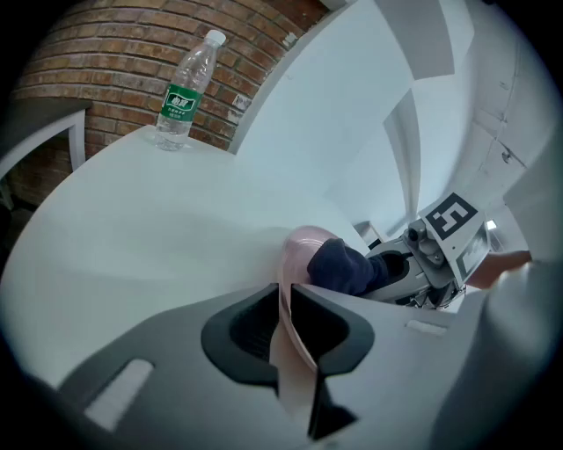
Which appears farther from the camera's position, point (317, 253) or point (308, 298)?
point (317, 253)

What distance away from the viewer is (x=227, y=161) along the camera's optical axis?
30.5 cm

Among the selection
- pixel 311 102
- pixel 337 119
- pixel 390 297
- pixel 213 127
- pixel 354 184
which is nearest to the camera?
pixel 390 297

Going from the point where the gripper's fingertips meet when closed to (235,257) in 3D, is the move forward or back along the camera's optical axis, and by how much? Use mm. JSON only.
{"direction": "forward", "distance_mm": 39}

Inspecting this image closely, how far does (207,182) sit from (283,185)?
25.9 cm

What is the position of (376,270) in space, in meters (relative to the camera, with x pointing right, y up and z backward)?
(0.125, -0.064, -0.150)

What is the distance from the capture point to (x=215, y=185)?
214mm

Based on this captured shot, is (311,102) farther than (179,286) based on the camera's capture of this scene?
Yes

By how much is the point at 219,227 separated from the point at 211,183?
0.325 ft

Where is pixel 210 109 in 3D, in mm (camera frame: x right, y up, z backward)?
(-268, 420, -365)

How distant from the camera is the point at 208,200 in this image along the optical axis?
7.19 inches

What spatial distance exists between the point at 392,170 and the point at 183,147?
146.9 cm

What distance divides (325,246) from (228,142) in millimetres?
565

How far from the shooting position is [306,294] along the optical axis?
0.303 feet

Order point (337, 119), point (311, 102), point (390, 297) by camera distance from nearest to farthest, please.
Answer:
point (390, 297), point (311, 102), point (337, 119)

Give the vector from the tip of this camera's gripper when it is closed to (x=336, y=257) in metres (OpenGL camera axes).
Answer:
(0.058, 0.010, -0.046)

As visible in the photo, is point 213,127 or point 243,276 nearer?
point 243,276

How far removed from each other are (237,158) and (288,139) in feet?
0.558

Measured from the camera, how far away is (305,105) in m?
0.309

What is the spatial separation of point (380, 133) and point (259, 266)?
1.042 meters

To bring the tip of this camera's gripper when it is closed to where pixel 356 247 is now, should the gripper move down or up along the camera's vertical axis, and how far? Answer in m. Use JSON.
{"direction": "down", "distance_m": 0.034}

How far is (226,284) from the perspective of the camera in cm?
12.1

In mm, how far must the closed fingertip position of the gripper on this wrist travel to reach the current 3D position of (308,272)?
68

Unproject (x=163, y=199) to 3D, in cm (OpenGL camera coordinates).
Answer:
(-15.1, 3.0, -13.2)

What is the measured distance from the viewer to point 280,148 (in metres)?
0.393

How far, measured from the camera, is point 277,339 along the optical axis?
0.343 ft

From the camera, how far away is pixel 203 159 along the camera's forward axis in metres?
0.246
